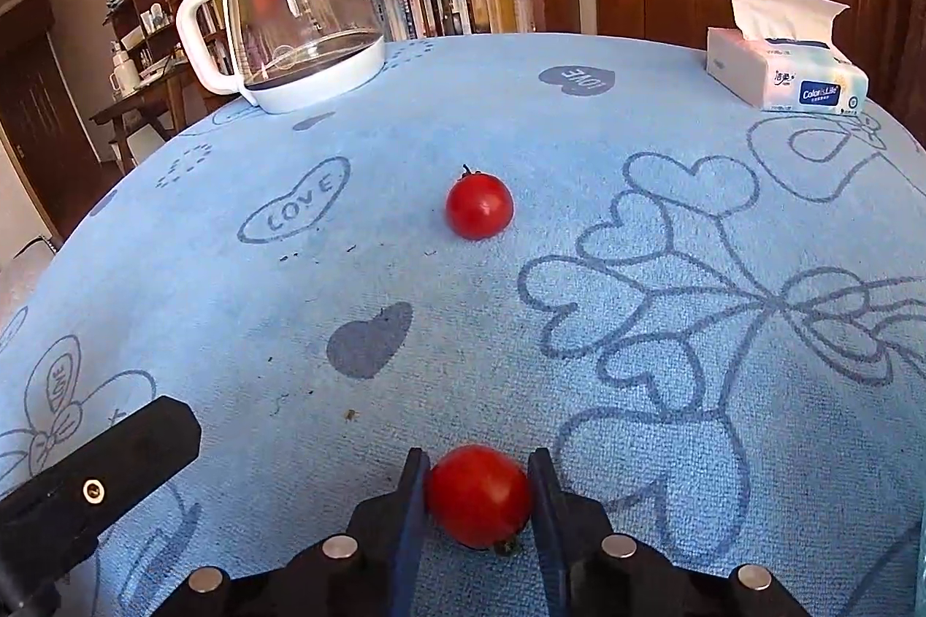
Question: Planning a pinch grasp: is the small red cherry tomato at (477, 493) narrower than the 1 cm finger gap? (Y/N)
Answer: N

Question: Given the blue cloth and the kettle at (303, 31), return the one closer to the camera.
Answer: blue cloth

